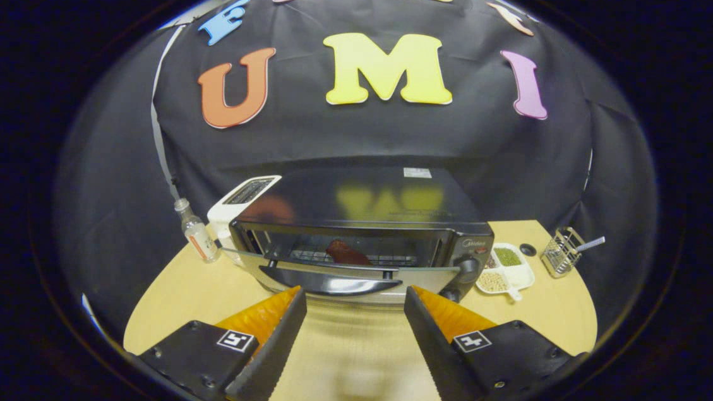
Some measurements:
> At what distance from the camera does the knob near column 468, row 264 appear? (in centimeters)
Somewhere near 19.4 cm.
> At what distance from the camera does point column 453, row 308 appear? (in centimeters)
Somewhere near 9.7 cm.
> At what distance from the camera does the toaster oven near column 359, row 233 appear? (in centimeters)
Somewhere near 20.5 cm.
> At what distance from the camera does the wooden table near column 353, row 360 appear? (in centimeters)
Somewhere near 19.5 cm.
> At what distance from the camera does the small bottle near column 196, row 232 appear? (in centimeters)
Somewhere near 36.7 cm.
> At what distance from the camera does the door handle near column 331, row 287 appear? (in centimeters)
Somewhere near 19.0 cm.
